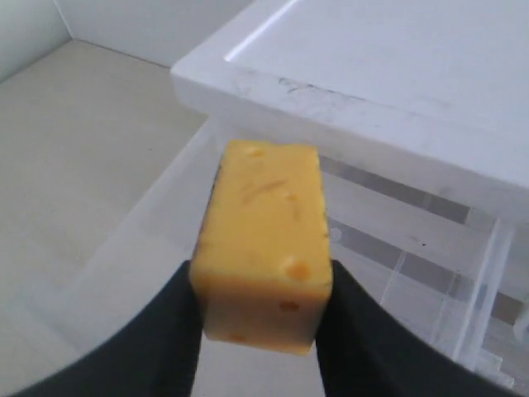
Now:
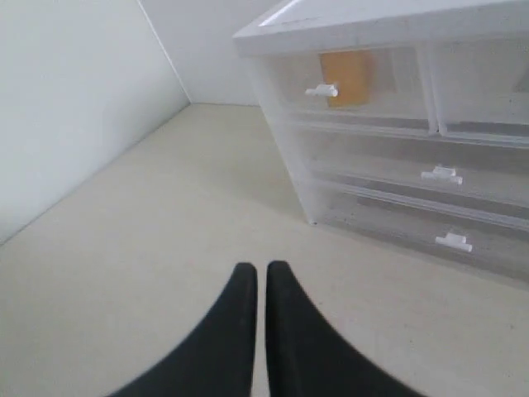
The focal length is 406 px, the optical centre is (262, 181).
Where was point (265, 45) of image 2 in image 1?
[238, 109]
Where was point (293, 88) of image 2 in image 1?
hidden
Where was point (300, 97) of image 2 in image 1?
hidden
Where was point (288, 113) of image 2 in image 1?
hidden
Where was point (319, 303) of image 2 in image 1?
out of view
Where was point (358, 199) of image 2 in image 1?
hidden
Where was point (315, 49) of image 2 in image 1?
[344, 159]
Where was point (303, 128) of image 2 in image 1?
hidden
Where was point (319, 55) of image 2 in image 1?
[343, 162]
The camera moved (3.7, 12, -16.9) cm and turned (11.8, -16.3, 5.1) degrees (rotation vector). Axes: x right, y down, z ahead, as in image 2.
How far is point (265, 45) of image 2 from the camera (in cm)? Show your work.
In image 1: (238, 109)
Lens distortion: small
Corrected for the turn = (238, 109) rotated by (-11.8, 16.3, -5.1) degrees = (352, 190)
Shift in y = 190 - 45 = 145 px
Pixels from centre = 190 - 181 = 9 px
Depth = (focal length * move down - pixels from centre * move ahead) / shift = (406 * 12 - 9 * (-16.9)) / 145 = (4872 - (-152.1)) / 145 = 5024.1 / 145 = 34.6 cm
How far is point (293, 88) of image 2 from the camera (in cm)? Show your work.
In image 1: hidden, so can't triangulate
Estimated depth ~ 36.7 cm
